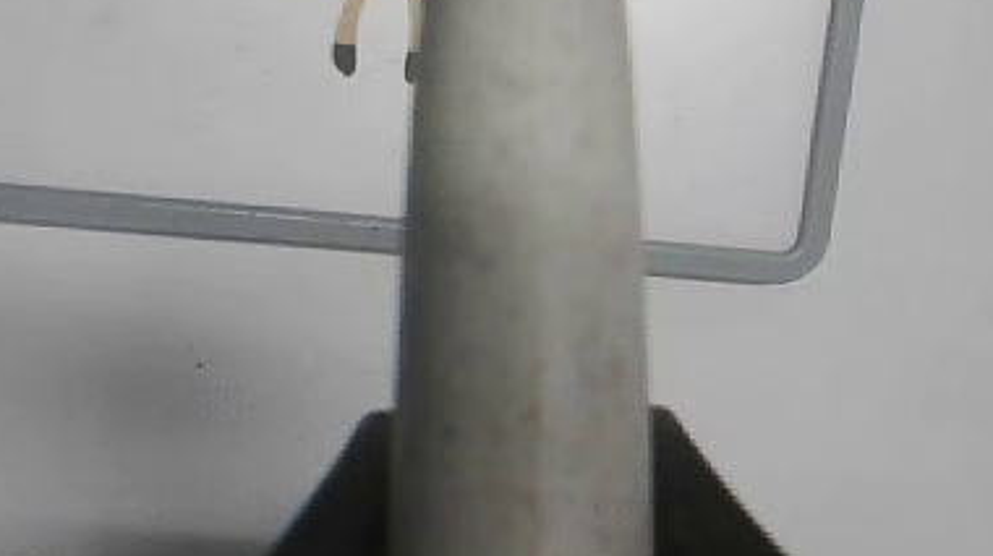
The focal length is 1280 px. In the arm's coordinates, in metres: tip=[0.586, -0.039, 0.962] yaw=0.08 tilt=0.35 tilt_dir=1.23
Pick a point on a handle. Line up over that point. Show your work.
Handle: at (516, 244)
Going straight down, the gripper lands at: (521, 515)
Gap right in the picture ≈ -0.006 m
Gap up in the picture ≈ 0.029 m
Picture right, in the arm's axes = (cos(yaw), sin(yaw)) = (cos(0.08), sin(0.08)) = (0.997, 0.080)
Picture up, in the arm's axes = (-sin(yaw), cos(yaw)) = (-0.080, 0.997)
Move = gap right × picture right + gap up × picture up = -0.006 × (0.997, 0.080) + 0.029 × (-0.080, 0.997) = (-0.008, 0.028) m
New position = tip + move = (0.586, -0.039) + (-0.008, 0.028) = (0.578, -0.011) m
Length of the move = √((-0.008)² + 0.028²) = 0.029 m
Lined up to begin with (within 0.02 m)? 0.029 ≥ 0.02, so no
